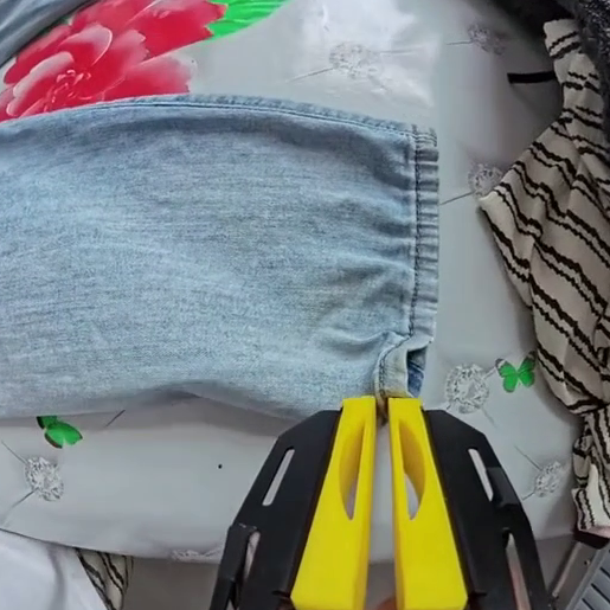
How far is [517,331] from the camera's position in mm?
189

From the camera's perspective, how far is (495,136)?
194mm

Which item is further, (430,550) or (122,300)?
(122,300)

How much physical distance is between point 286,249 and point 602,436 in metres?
0.248

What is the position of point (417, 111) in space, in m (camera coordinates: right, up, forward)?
(0.063, 0.126, 0.191)

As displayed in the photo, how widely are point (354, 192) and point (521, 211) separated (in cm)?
11.2

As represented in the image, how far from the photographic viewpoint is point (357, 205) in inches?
6.95

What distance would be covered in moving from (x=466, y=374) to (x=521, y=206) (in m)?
0.118

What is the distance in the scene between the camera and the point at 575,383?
180 millimetres

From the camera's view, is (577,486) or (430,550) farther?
(577,486)

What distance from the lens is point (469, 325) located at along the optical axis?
18.7 cm

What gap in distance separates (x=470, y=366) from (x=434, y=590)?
0.163m

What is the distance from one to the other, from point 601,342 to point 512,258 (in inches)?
3.46

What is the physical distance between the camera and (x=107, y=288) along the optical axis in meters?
0.161

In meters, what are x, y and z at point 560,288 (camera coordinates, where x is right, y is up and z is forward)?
(0.151, 0.021, 0.166)

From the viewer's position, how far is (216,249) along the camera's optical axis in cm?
17.4

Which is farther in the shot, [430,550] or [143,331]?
[143,331]

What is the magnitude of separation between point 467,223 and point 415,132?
6.3 centimetres

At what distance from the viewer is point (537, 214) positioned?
17.8 cm

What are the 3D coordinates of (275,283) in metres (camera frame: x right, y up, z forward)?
(-0.015, 0.011, 0.173)

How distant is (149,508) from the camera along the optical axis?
6.73 inches
